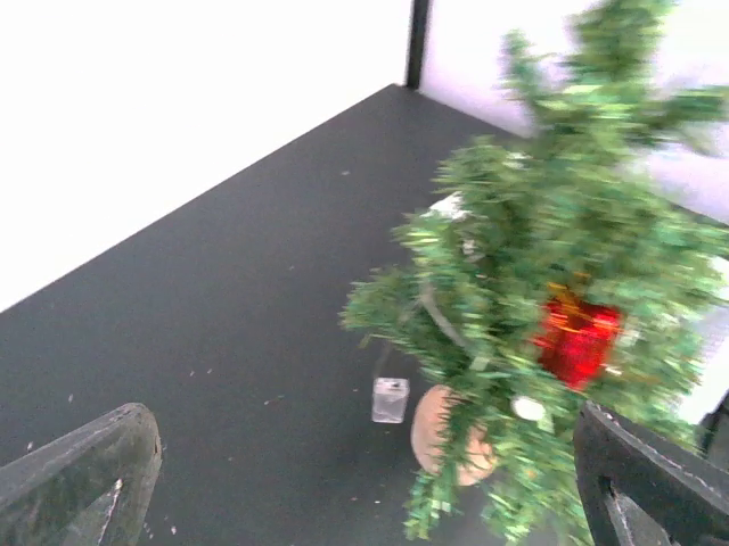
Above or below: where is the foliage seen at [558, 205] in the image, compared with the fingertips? above
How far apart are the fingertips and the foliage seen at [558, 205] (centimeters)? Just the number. 14.6
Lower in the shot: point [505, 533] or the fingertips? point [505, 533]
